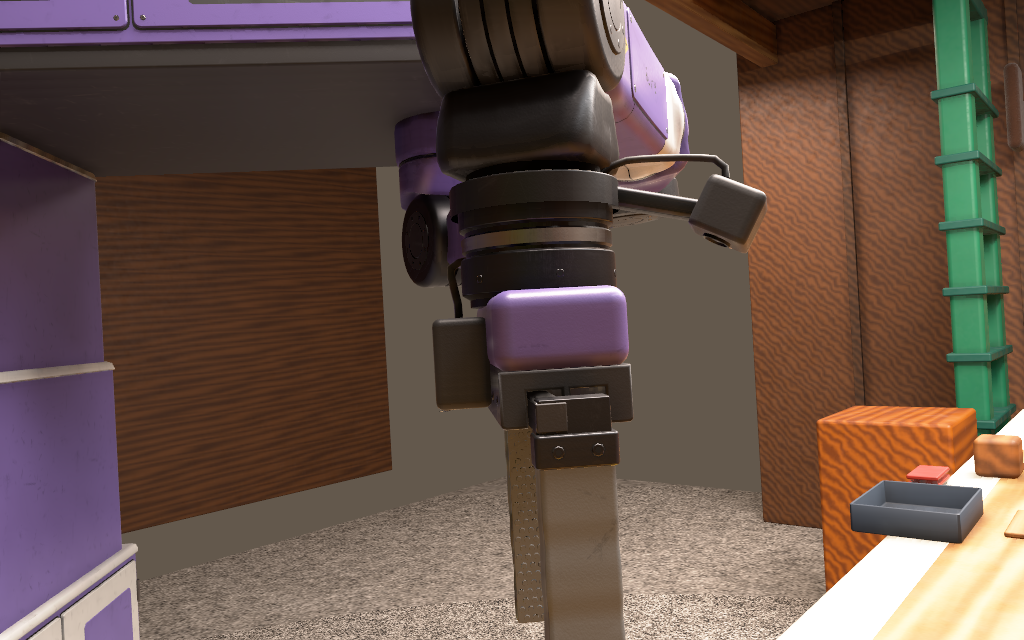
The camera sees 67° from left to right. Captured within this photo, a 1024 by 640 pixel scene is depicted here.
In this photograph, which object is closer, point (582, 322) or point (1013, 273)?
point (582, 322)

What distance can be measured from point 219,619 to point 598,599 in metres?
3.773

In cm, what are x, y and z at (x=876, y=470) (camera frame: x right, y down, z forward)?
(129.1, 53.3, 274.9)

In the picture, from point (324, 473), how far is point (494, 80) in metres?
6.577

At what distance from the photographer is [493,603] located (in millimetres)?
3543

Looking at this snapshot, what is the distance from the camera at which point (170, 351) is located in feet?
18.266

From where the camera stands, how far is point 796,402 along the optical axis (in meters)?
4.508

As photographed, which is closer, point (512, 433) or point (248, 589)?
point (512, 433)

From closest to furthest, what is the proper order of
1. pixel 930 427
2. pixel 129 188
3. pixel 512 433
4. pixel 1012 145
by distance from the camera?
pixel 512 433
pixel 930 427
pixel 1012 145
pixel 129 188

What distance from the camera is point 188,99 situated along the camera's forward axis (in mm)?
838

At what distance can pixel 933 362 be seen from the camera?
404.9 cm

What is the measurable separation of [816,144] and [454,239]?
401.7 cm

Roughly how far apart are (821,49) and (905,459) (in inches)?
103.84

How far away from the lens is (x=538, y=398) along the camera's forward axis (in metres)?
0.257

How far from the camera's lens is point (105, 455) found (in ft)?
3.685

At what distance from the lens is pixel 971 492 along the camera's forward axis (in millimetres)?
1167

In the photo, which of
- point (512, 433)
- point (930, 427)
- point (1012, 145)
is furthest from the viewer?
point (1012, 145)

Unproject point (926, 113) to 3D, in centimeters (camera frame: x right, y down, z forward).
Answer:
(215.6, -107.4, 403.6)

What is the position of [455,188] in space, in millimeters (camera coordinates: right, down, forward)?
(-22, -52, 307)

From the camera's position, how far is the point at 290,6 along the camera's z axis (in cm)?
74.3

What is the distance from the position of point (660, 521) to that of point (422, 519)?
1.570 meters

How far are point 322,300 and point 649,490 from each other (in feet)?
10.236

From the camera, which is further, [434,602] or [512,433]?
[434,602]
